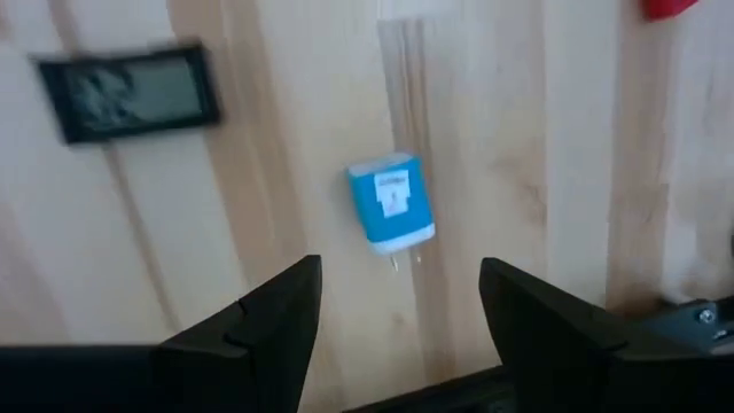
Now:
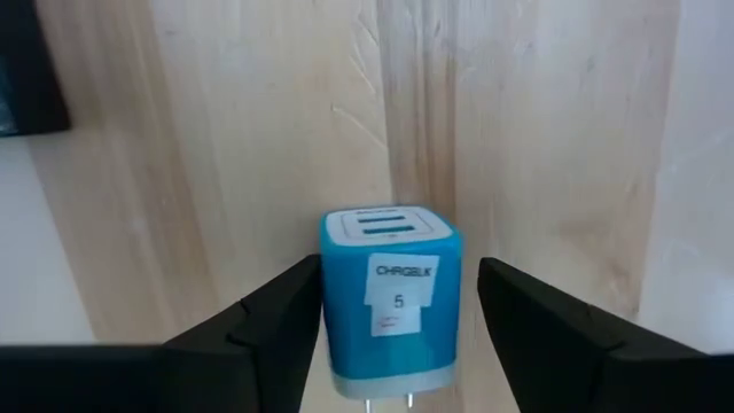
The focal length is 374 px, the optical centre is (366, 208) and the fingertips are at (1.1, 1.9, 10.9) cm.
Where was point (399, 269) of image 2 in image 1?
[389, 180]
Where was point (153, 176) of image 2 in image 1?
[267, 149]
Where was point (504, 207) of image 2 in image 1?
[458, 154]
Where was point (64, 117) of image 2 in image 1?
[224, 117]
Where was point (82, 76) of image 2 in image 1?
[231, 95]
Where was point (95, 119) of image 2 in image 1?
[237, 119]
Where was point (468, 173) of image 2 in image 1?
[436, 135]
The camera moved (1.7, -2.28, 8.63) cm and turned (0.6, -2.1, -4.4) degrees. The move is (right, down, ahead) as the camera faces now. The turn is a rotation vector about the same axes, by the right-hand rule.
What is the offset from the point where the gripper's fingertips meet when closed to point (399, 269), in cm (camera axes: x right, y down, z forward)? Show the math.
In image 1: (389, 180)
Lens distortion: small
With the camera's turn undone = (389, 180) rotated by (-0.6, 2.1, 4.4) degrees = (405, 186)
Disparity in y = 186 - 269 = -83 px
Pixels from centre = 186 - 208 = -22 px
Depth = (focal length * move down - pixels from centre * move ahead) / disparity = (374 * (-2.28) - (-22) * 8.63) / (-83) = (-852.72 - (-189.86)) / (-83) = -662.86 / (-83) = 8.0 cm
Right of the camera = (x - centre x) * depth / focal length = (399 - 366) * 8.0 / 374 = 0.7 cm
Down from the camera = (y - centre y) * depth / focal length = (269 - 208) * 8.0 / 374 = 1.3 cm
From the fingertips = (right, down, depth) - fingertips = (0.7, 1.3, 8.0) - (1.1, 1.9, 10.9) = (-0.4, -0.6, -2.9) cm
Is that point where the fingertips would close? maybe
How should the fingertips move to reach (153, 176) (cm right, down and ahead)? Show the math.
In image 1: (267, 149)
Lens distortion: small
With the camera's turn undone = (267, 149) rotated by (-0.6, 2.1, 4.4) degrees = (286, 147)
Disparity in x = 286 - 153 = 133 px
Pixels from centre = 286 - 366 = -80 px
Depth = (focal length * move right - pixels from centre * move ahead) / disparity = (374 * 1.7 - (-80) * 8.63) / 133 = (635.8 - (-690.4)) / 133 = 1326.2 / 133 = 10.0 cm
Right of the camera = (x - centre x) * depth / focal length = (153 - 366) * 10.0 / 374 = -5.7 cm
Down from the camera = (y - centre y) * depth / focal length = (176 - 208) * 10.0 / 374 = -0.9 cm
From the fingertips = (right, down, depth) - fingertips = (-5.7, -0.9, 10.0) - (1.1, 1.9, 10.9) = (-6.8, -2.8, -0.9) cm
Is that point where the fingertips would close? no
